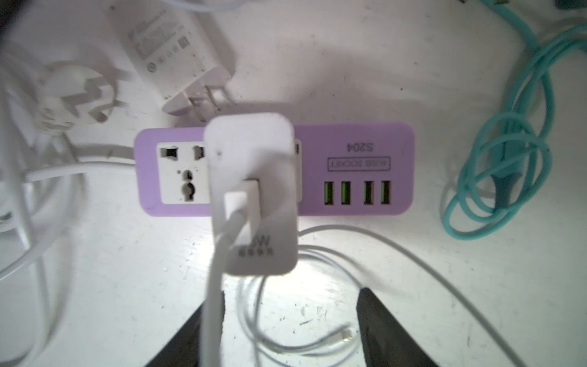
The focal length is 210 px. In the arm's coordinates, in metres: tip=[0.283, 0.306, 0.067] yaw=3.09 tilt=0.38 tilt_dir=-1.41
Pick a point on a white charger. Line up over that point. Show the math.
White charger: pixel (164, 40)
Where the gripper would land: (296, 245)
Offset right in the image ~ -0.076 m
Offset up in the image ~ 0.123 m
Image right, in the arm's axes = (cos(yaw), sin(yaw)) = (cos(3.09), sin(3.09)) = (-0.999, 0.052)
Image up, in the arm's axes = (-sin(yaw), cos(yaw)) = (-0.052, -0.999)
Move = offset right * image right + offset up * image up = -0.076 * (-0.999, 0.052) + 0.123 * (-0.052, -0.999) = (0.070, -0.127) m
Goal = tip + move = (0.283, 0.306) + (0.070, -0.127) = (0.353, 0.179) m
Distance to move = sqrt(0.070**2 + (-0.127)**2) = 0.145 m
Lined up before moving (within 0.02 m)? 0.145 >= 0.02, so no
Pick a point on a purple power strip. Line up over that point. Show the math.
Purple power strip: pixel (355, 153)
Where the gripper would land: (296, 245)
Offset right in the image ~ 0.034 m
Offset up in the image ~ 0.062 m
Image right, in the arm's axes = (cos(yaw), sin(yaw)) = (cos(3.09), sin(3.09)) = (-0.999, 0.052)
Image up, in the arm's axes = (-sin(yaw), cos(yaw)) = (-0.052, -0.999)
Move = offset right * image right + offset up * image up = 0.034 * (-0.999, 0.052) + 0.062 * (-0.052, -0.999) = (-0.037, -0.060) m
Goal = tip + move = (0.283, 0.306) + (-0.037, -0.060) = (0.246, 0.246) m
Distance to move = sqrt((-0.037)**2 + (-0.060)**2) = 0.070 m
Lined up before moving (within 0.02 m)? 0.070 >= 0.02, so no
